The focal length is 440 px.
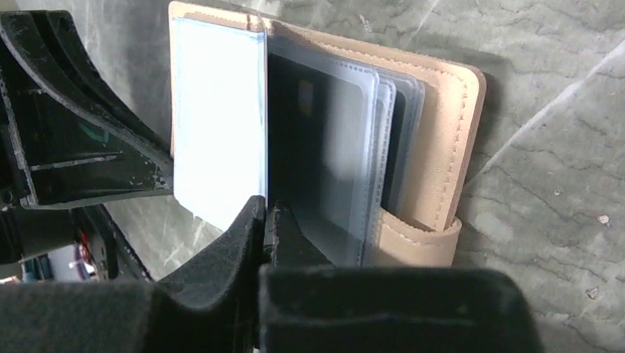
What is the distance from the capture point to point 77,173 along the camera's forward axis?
0.747ft

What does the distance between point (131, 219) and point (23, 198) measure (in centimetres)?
13.9

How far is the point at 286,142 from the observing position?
0.153 meters

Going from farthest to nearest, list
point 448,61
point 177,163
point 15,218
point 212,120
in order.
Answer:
point 15,218 → point 177,163 → point 212,120 → point 448,61

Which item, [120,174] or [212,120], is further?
[120,174]

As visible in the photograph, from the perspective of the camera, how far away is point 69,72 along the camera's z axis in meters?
0.223

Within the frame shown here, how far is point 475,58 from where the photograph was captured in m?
0.111

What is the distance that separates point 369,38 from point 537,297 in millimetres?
85

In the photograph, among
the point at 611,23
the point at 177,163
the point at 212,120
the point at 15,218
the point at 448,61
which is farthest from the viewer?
the point at 15,218

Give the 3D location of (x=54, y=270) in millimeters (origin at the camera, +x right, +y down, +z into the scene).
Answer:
(-388, 141, 640)

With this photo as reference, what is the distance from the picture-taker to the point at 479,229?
0.123 metres

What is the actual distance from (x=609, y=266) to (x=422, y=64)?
0.063m

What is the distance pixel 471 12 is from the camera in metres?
0.109

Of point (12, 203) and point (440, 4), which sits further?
point (12, 203)

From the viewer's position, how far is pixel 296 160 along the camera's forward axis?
0.150 m

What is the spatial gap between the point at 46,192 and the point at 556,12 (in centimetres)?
23.4

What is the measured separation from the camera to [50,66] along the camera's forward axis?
0.207 m

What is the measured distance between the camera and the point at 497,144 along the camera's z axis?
0.369 ft

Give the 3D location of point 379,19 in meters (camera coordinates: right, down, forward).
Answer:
(0.020, -0.047, 0.129)

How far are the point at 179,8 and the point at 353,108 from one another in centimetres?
11.5

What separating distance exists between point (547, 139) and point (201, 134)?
0.140 metres

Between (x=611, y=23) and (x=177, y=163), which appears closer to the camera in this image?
(x=611, y=23)

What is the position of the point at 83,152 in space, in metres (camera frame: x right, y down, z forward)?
(-0.122, -0.013, 0.224)
